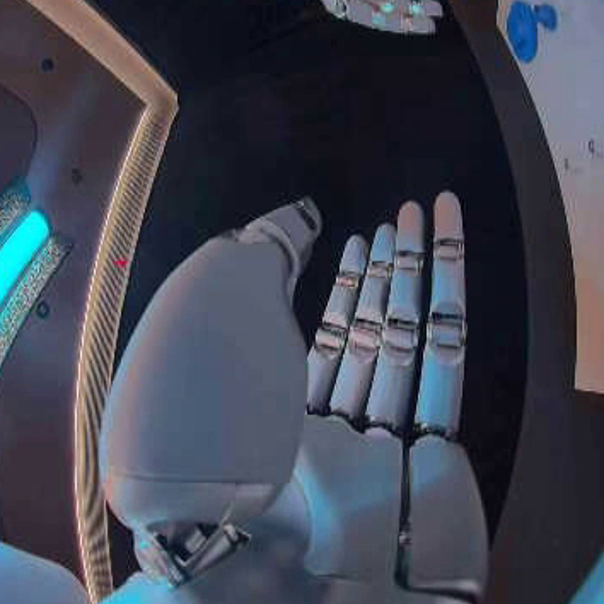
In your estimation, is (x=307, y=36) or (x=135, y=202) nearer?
(x=307, y=36)

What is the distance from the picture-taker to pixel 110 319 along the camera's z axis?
1010mm

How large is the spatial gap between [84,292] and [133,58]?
4.243 ft

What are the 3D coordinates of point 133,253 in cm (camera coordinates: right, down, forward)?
(-97.0, -21.4, 111.4)

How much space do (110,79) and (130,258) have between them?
3.247 ft

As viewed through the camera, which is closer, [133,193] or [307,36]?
[307,36]

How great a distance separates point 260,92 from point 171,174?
2.014 feet

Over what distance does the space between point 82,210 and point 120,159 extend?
1.174ft

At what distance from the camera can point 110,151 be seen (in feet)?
3.186

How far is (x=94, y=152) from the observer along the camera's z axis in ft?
2.919

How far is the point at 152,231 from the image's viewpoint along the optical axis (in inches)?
41.82

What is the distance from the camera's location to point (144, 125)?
43.29 inches

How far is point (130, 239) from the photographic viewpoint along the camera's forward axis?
1094mm

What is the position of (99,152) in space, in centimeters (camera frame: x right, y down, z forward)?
(-118.2, -69.1, 91.7)

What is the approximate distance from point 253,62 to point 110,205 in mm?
1072

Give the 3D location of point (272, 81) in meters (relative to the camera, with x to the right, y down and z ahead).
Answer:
(-0.122, -0.824, 0.884)

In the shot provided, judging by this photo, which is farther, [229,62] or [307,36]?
[229,62]

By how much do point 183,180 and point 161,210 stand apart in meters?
0.193

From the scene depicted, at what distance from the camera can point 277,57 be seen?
0.910 meters

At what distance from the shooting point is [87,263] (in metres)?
0.934

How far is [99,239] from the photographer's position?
3.230 ft
